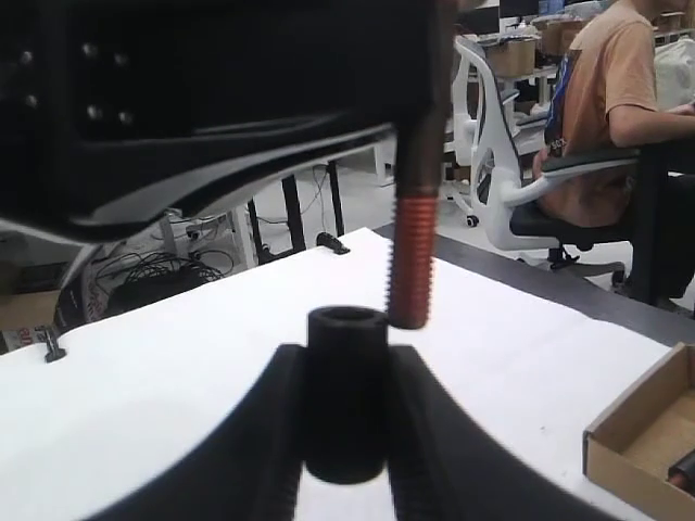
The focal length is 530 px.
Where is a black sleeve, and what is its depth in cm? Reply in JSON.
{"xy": [348, 405], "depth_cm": 10.7}
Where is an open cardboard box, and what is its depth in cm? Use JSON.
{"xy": [651, 433], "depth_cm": 41.3}
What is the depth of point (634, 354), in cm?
50.7
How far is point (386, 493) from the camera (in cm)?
38.9
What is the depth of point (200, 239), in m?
3.136
